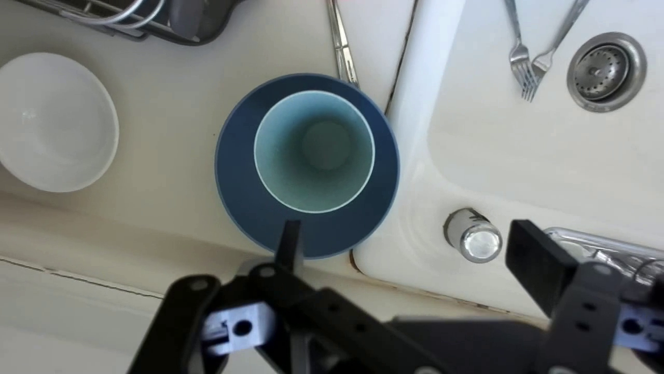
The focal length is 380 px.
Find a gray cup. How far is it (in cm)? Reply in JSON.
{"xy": [316, 179], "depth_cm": 38.6}
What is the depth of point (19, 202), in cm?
40.7
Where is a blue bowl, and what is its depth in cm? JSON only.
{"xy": [236, 172], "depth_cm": 37.7}
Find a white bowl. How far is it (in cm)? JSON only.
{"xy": [57, 122], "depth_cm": 40.2}
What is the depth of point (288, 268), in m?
0.124
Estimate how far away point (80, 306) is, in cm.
32.5
